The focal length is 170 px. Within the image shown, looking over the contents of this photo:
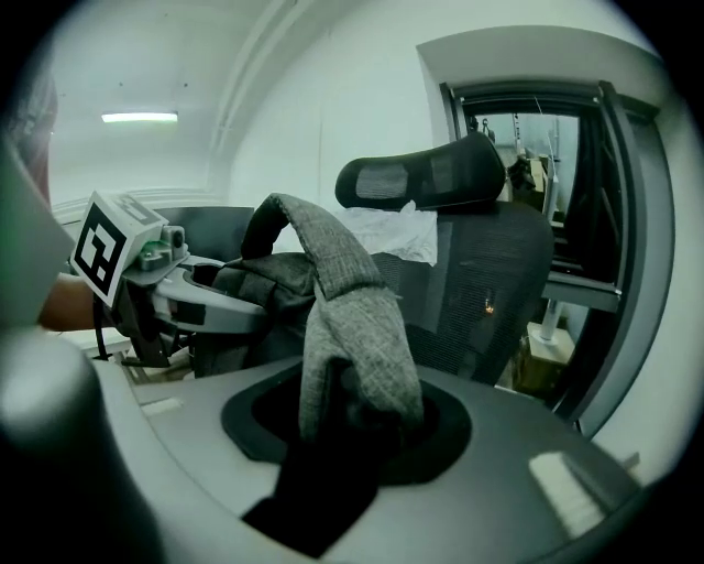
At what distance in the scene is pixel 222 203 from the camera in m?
3.228

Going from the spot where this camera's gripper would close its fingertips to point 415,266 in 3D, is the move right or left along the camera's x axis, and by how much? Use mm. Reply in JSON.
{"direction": "right", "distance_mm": 145}

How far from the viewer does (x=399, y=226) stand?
0.350 m

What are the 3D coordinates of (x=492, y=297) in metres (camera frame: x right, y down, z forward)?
(0.245, 0.036, 0.238)

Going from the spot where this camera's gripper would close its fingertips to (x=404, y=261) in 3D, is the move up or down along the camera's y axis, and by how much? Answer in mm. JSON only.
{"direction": "up", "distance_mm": 88}

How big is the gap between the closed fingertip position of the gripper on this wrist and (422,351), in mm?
280

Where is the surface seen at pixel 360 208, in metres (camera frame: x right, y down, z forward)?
(0.024, -0.175, 0.408)

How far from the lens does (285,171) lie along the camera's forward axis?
1077 mm

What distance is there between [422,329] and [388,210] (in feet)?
0.926

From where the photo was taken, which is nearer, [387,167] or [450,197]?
[450,197]

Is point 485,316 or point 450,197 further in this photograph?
point 450,197

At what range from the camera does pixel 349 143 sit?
0.637m

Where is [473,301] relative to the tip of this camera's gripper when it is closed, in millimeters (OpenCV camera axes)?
(229, -10, 155)

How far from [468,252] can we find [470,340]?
163 millimetres

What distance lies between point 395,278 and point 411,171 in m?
0.254

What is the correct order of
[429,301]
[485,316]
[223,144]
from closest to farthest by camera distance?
[485,316]
[429,301]
[223,144]

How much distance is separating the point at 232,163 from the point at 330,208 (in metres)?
3.545

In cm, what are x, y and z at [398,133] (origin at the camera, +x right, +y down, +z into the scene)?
(17.1, -51.2, 47.5)

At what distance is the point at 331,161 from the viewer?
731 mm

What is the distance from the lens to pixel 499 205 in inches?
9.11

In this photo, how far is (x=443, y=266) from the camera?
30.7 centimetres

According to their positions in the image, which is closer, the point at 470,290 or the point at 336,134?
the point at 470,290

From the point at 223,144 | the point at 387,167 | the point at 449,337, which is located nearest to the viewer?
the point at 449,337

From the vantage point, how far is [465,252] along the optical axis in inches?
10.89

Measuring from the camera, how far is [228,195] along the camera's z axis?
278.8 cm

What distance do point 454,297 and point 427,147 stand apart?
0.472 meters

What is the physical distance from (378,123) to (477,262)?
648 millimetres
